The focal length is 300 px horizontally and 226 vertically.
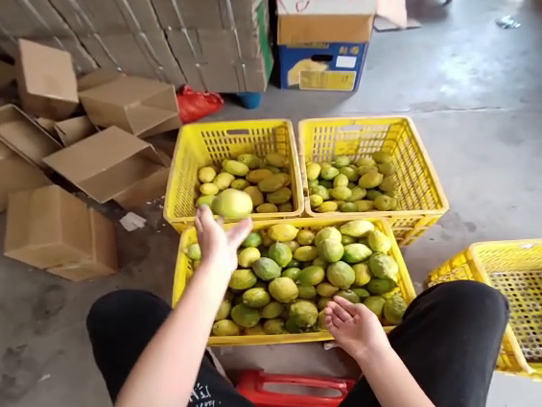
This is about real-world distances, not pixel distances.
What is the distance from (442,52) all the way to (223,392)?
208.9 centimetres

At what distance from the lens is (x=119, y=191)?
103.3 cm

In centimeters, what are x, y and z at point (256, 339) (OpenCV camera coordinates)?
(-2.8, 33.6, 50.4)

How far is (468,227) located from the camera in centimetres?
93.9

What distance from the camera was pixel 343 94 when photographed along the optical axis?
1.489 m

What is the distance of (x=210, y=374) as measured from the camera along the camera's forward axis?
416mm

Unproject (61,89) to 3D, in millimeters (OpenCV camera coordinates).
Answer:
(-652, -450, 1069)

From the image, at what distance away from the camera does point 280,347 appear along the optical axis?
702mm

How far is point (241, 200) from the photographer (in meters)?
0.493

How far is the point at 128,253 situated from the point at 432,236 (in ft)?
3.198

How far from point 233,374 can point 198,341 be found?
54.6 centimetres

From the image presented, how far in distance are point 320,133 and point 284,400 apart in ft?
3.204

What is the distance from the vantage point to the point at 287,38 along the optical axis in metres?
1.259

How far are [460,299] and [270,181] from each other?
2.257 ft

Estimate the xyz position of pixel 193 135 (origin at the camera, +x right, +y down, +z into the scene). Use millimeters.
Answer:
(-244, -270, 1023)

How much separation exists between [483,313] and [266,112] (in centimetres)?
134.8

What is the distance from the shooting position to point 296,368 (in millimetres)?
664

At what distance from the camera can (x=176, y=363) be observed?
0.280 meters
